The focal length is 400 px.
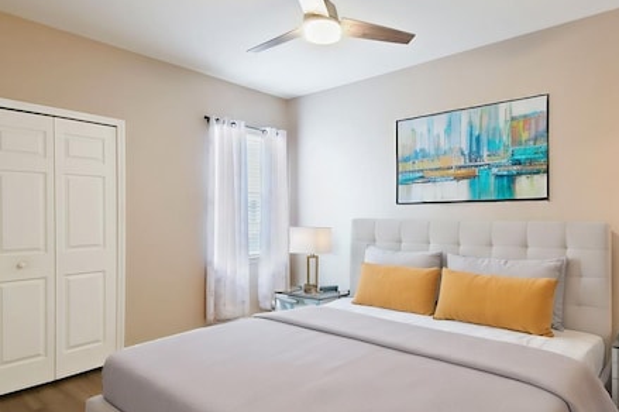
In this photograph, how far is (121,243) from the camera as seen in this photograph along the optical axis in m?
3.58

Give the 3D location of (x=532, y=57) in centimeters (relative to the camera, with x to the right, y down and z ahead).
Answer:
(175, -116, 302)

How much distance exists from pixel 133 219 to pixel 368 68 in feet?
8.58

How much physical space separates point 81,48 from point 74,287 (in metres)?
1.92

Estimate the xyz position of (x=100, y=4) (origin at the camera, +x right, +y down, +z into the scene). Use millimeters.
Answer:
(-1417, -1374, 2883)

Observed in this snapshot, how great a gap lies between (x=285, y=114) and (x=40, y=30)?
2.48 m

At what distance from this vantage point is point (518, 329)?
242 centimetres

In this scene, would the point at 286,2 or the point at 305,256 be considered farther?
the point at 305,256

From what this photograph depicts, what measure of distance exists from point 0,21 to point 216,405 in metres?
3.13

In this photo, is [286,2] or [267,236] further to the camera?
[267,236]

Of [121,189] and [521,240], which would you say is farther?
[121,189]

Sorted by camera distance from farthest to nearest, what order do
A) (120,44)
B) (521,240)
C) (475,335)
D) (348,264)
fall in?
(348,264) > (120,44) > (521,240) > (475,335)

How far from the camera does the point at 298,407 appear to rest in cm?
152

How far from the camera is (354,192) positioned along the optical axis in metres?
4.23

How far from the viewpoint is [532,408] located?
143cm

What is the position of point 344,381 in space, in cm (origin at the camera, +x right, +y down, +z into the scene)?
(16, 78, 172)

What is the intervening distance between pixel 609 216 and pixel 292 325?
2.34 meters

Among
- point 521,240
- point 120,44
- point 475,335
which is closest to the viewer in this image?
point 475,335

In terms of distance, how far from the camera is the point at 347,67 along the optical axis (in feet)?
12.7

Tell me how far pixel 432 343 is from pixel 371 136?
2.46m

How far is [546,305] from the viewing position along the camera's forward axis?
2.39 meters

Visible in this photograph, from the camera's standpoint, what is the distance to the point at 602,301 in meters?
2.52

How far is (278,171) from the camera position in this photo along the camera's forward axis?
15.3ft
